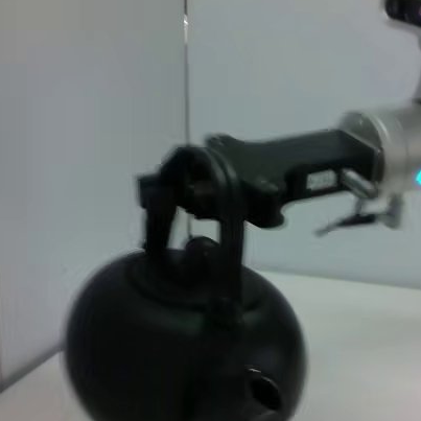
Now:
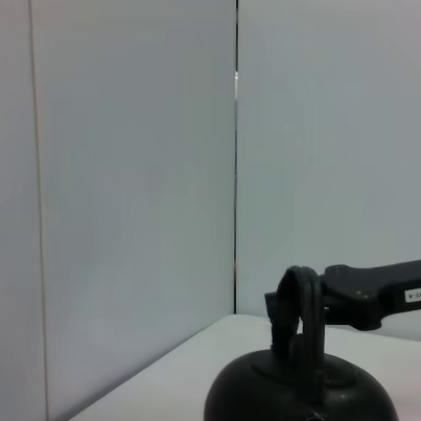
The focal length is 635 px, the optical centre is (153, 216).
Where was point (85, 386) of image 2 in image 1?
[37, 341]
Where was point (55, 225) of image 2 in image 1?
out of view
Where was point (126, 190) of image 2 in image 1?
[74, 138]
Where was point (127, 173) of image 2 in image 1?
[75, 121]
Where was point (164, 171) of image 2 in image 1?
[114, 118]
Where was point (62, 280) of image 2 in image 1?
[8, 234]
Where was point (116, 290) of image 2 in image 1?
[67, 243]
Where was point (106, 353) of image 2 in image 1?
[58, 308]
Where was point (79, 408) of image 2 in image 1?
[33, 365]
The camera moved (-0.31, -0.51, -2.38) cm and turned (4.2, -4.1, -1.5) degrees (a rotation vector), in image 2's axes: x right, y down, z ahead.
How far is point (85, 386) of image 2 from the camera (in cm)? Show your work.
Match in image 1: (37, 341)
Lens distortion: small
Corrected for the turn = (37, 341) rotated by (-4.2, 4.1, 1.5) degrees = (78, 386)
Parallax in x = 78 - 85 = -7 px, too small to triangulate
Estimated depth ≈ 65.9 cm
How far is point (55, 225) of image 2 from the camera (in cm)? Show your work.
Match in image 1: out of view, so can't triangulate
Estimated depth ≈ 60.1 cm
